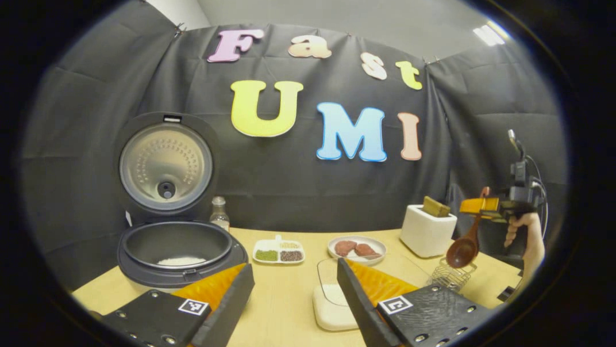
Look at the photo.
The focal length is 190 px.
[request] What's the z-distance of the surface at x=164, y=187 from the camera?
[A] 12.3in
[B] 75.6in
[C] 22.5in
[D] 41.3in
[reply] A
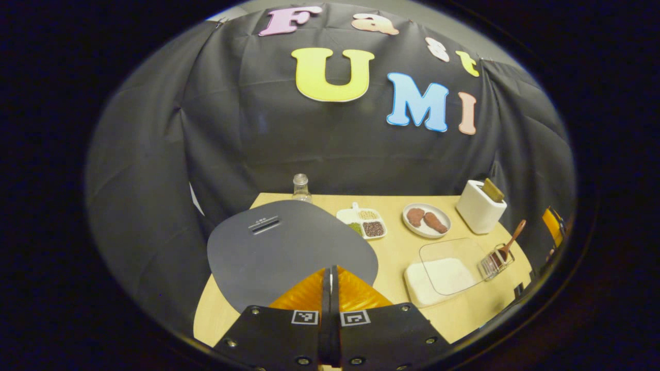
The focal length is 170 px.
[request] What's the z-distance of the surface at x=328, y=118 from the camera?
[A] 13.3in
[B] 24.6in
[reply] B
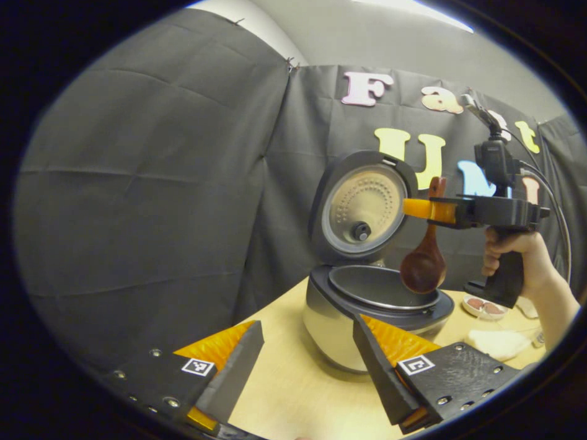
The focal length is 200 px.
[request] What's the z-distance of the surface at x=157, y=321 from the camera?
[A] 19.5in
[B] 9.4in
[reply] A
